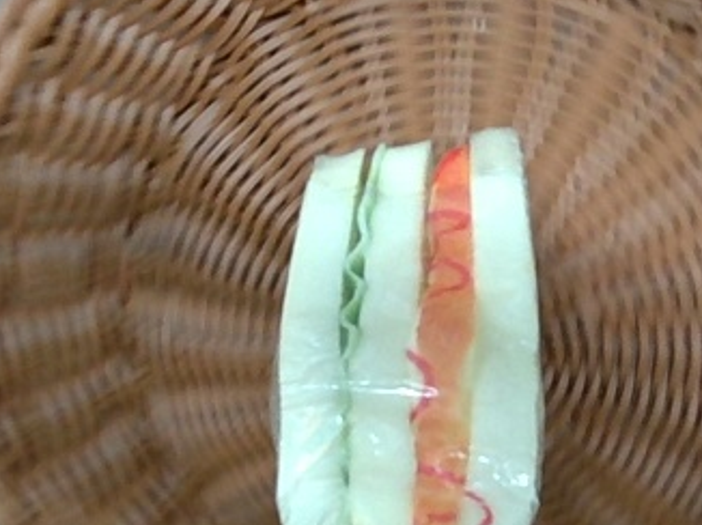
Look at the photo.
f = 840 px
Prompt: In the actual world, the spot at x=321, y=48 is how far from the spot at x=33, y=20?
Response: Approx. 3.0 inches

Prompt: What's the spatial distance between the spot at x=384, y=153 and the spot at x=199, y=360?
Response: Approx. 4.4 inches

Prompt: Find the distance between the spot at x=582, y=319 and the spot at x=453, y=95.
Response: Approx. 3.0 inches

Prompt: distance camera the spot at x=33, y=20
Response: Approx. 8.9 inches

Prompt: What's the depth of the spot at x=199, y=360 in this frame?
Response: Approx. 10.9 inches

Prompt: How far into the scene is the spot at x=321, y=48, counting from the camera?
Response: Approx. 10.0 inches

Prompt: which one is more distant the spot at x=384, y=153 or the spot at x=700, y=214
Response: The spot at x=700, y=214

Prompt: Depth to the spot at x=453, y=95, please.
Response: Approx. 9.7 inches

